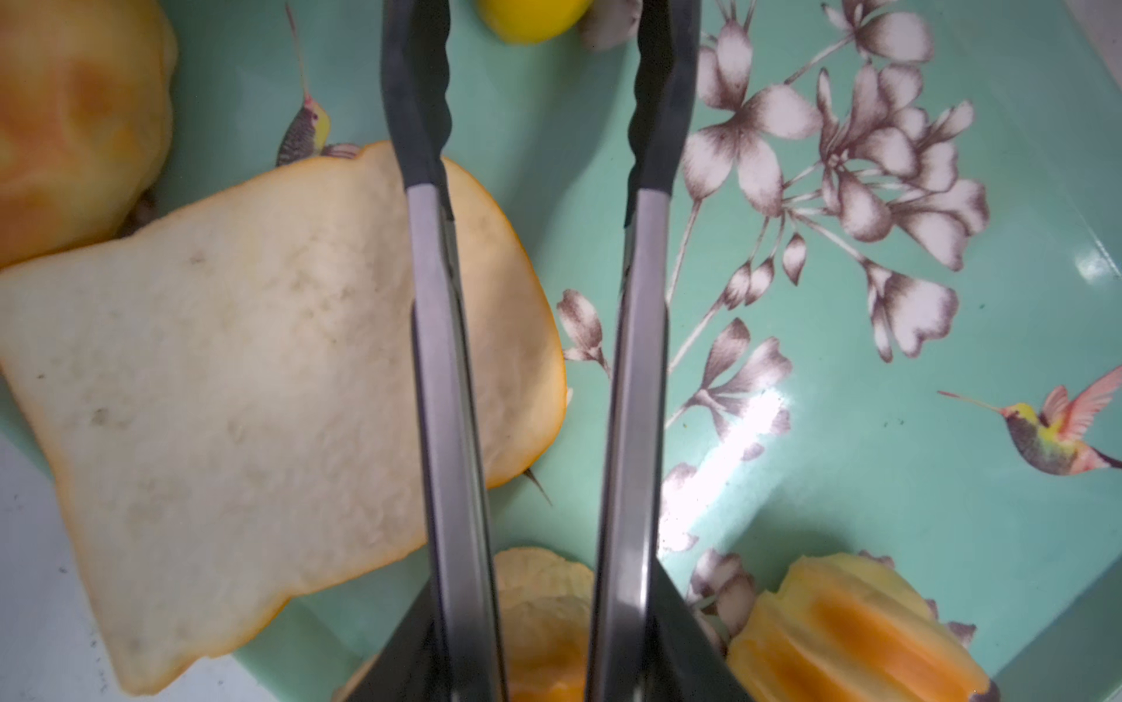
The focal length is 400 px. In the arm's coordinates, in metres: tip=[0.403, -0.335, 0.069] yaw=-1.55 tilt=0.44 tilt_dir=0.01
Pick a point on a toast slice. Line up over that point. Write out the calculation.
Toast slice: pixel (243, 395)
Going straight down, the gripper lands at: (546, 501)
Error right in the picture ≈ -0.083 m
Error up in the picture ≈ 0.038 m
Picture right, in the arm's axes = (cos(yaw), sin(yaw)) = (cos(-1.55), sin(-1.55)) = (0.021, -1.000)
Picture up, in the arm's axes = (-sin(yaw), cos(yaw)) = (1.000, 0.021)
Move = error right × picture right + error up × picture up = -0.083 × (0.021, -1.000) + 0.038 × (1.000, 0.021) = (0.036, 0.084) m
Target = tip + move = (0.403, -0.335) + (0.036, 0.084) = (0.439, -0.251) m
Distance to move = √(0.036² + 0.084²) = 0.091 m
Lined up before moving (within 0.02 m)? 0.091 ≥ 0.02, so no
